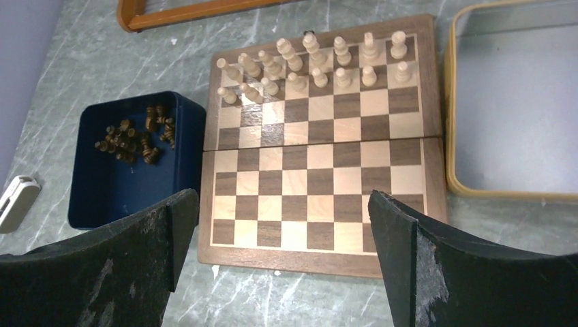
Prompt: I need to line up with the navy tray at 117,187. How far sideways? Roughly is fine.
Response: Estimate: 28 centimetres to the left.

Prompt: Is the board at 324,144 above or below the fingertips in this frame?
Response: In the frame, the board at 324,144 is above the fingertips.

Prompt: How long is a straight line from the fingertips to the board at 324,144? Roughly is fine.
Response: Something like 20 centimetres.

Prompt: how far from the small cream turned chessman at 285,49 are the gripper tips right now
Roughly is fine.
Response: My estimate: 23 centimetres.

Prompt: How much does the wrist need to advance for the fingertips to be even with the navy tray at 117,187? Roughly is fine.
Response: 19 centimetres or so.

